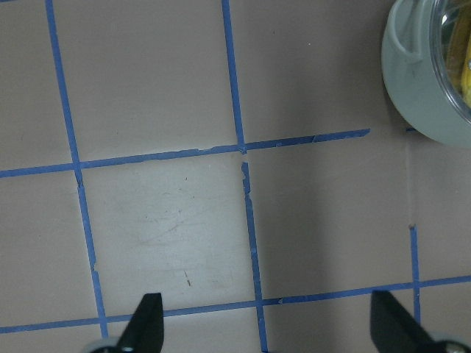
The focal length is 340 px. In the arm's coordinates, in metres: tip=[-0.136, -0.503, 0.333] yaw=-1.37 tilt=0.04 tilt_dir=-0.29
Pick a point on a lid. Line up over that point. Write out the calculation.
Lid: pixel (450, 25)
Where the gripper would land: (243, 199)
Gap right in the picture ~ 0.262 m
Gap up in the picture ~ 0.221 m
Picture right, in the arm's axes = (cos(yaw), sin(yaw)) = (cos(-1.37), sin(-1.37)) = (0.199, -0.980)
Picture up, in the arm's axes = (-sin(yaw), cos(yaw)) = (0.980, 0.199)
Move = gap right * picture right + gap up * picture up = 0.262 * (0.199, -0.980) + 0.221 * (0.980, 0.199) = (0.269, -0.213) m
Target = tip + move = (-0.136, -0.503) + (0.269, -0.213) = (0.133, -0.716) m
Length of the move = sqrt(0.269**2 + (-0.213)**2) = 0.343 m
Lined up already (within 0.02 m)? 0.343 >= 0.02, so no
